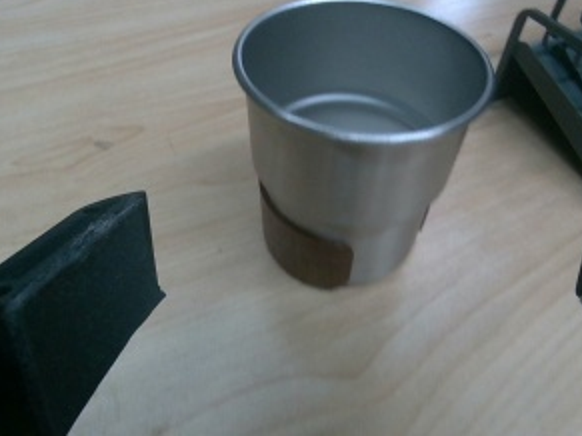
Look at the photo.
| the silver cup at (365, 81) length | 10.2 centimetres |
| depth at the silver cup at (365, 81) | 18.0 centimetres |
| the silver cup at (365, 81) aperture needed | 6.9 centimetres |
